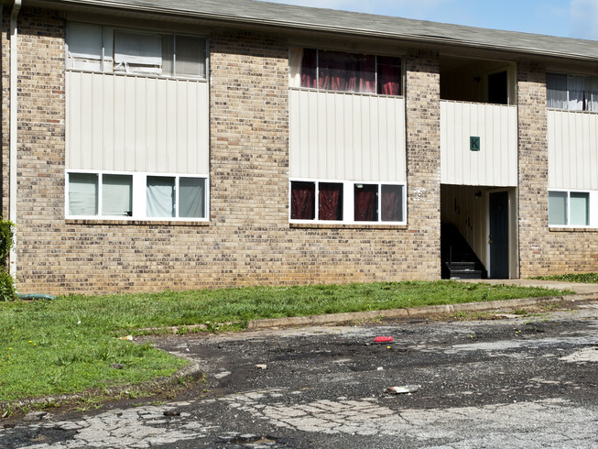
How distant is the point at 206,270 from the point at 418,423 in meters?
13.0

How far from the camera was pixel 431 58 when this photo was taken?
21125 mm

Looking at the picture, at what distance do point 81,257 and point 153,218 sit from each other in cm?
168

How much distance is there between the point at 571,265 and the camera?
22.3m

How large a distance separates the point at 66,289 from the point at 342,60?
320 inches

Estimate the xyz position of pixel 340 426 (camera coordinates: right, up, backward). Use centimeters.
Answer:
(30, -146, -622)

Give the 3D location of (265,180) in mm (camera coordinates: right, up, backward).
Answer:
(-744, 997, -19378)

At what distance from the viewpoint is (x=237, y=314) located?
43.2ft

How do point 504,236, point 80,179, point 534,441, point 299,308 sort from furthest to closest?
point 504,236 → point 80,179 → point 299,308 → point 534,441

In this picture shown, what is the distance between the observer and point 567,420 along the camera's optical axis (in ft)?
20.0

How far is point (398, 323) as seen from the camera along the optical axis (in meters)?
13.0

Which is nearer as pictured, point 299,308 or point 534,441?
point 534,441

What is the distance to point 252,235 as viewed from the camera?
63.1 feet

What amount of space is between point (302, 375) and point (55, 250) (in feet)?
34.2

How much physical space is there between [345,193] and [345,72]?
2.90 m

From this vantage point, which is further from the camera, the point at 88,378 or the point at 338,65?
the point at 338,65

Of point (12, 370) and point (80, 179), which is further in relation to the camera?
point (80, 179)

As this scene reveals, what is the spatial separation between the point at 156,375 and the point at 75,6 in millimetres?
11620

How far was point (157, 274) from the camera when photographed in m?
18.4

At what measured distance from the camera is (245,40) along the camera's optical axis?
63.5 ft

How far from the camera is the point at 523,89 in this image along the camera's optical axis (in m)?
22.1

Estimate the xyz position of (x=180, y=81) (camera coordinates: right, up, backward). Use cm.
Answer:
(-253, 309, -1881)

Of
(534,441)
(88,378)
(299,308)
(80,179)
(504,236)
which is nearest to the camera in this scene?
(534,441)
